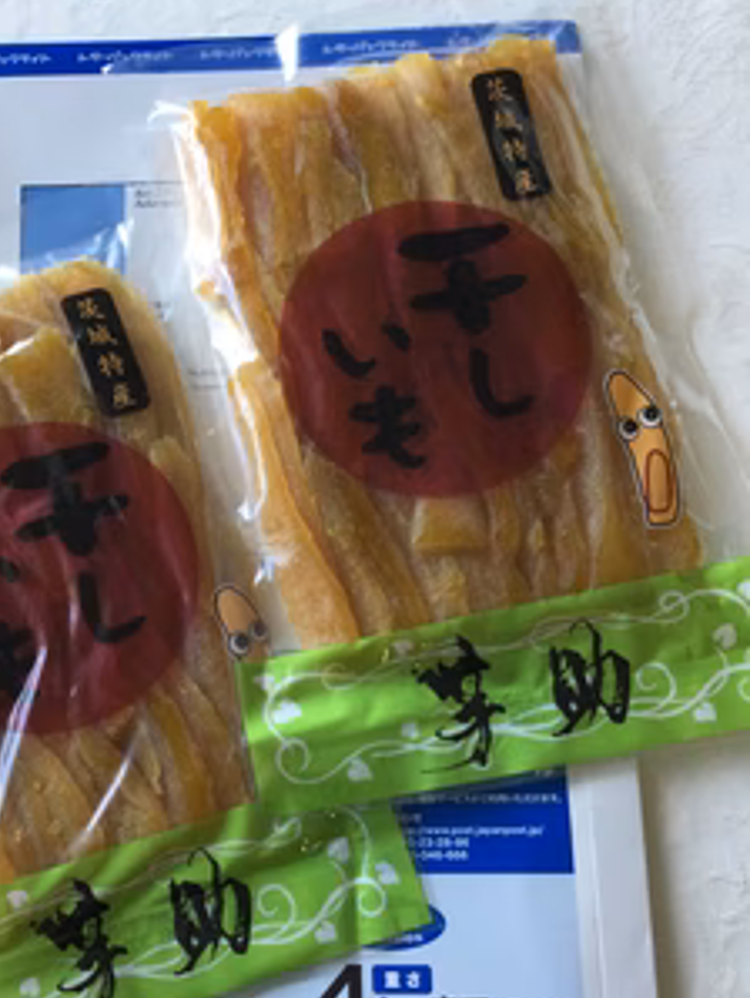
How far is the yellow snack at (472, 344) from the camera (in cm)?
34.8
